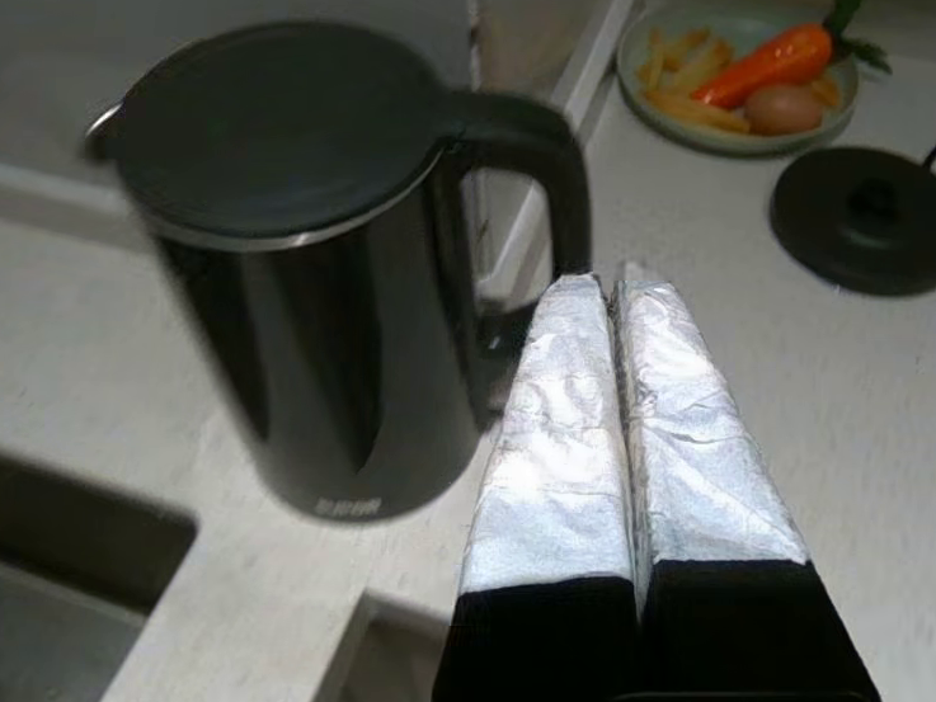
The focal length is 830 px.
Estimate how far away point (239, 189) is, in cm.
28.9
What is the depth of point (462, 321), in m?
0.380
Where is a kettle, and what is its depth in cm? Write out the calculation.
Position in the image: (318, 293)
Endpoints: (198, 333), (570, 130)
Apparent size = sqrt((570 - 198)**2 + (333 - 130)**2) = 424 px
Actual size ~ 17.0 cm
Depth = focal length * actual size / apparent size = 830 * 17.0 / 424 = 33.3 cm
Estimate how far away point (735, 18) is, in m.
0.727
